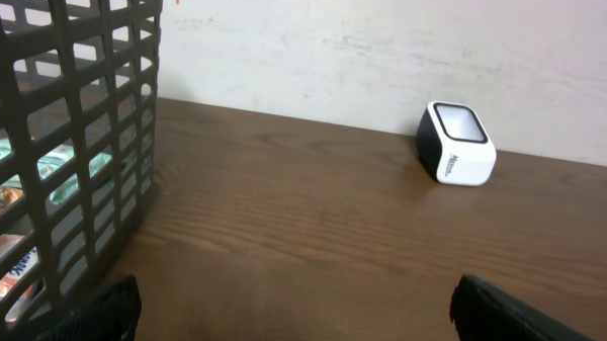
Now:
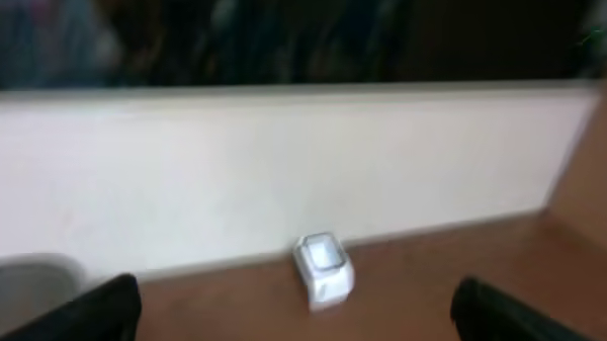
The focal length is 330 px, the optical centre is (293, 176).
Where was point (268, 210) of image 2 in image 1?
[397, 61]
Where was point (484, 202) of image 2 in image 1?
out of view
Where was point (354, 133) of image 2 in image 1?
out of view
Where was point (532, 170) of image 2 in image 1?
out of view
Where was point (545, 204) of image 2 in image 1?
out of view
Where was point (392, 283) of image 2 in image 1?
[539, 196]
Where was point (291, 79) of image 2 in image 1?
out of view
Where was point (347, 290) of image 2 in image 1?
[482, 176]
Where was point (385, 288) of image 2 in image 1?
[531, 197]
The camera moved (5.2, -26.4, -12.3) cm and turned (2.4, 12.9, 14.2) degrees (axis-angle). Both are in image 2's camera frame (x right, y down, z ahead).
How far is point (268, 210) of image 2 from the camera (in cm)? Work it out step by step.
In image 1: (397, 61)
Lens distortion: small
Without the rotation = (397, 61) rotated by (-2.4, -12.9, -14.2) degrees = (292, 68)
Parallax in y = 68 - 210 = -142 px
Pixels from centre = 68 - 176 = -108 px
Depth = (focal length × move down - pixels from centre × move ahead) / parallax = (330 × (-26.4) - (-108) × (-12.3)) / (-142) = (-8712 - 1328.4) / (-142) = -10040.4 / (-142) = 70.7 cm
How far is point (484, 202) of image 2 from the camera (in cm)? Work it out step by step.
In image 1: out of view, so can't triangulate
Estimated depth ≈ 90.9 cm
